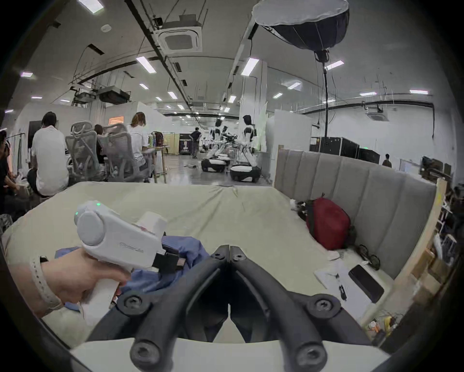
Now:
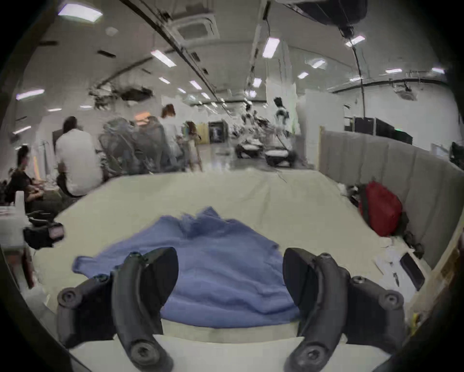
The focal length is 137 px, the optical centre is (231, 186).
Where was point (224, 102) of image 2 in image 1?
[198, 114]
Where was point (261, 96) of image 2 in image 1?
[234, 112]
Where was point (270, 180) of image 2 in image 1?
[223, 194]
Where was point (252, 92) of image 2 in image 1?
[226, 108]
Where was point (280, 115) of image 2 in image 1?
[247, 133]
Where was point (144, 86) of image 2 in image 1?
[123, 90]
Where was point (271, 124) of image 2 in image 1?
[237, 141]
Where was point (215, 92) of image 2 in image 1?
[191, 104]
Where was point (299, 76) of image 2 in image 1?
[274, 96]
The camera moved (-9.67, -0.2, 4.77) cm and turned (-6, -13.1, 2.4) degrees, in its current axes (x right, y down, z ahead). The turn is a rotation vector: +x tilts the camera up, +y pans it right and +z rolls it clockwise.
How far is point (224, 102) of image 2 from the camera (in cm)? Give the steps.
In image 1: (198, 114)
Lens distortion: too large to triangulate
Depth by eye ≈ 660.5 cm
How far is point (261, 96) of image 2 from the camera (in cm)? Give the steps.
In image 1: (234, 112)
Lens distortion: too large to triangulate
Depth by eye ≈ 626.4 cm
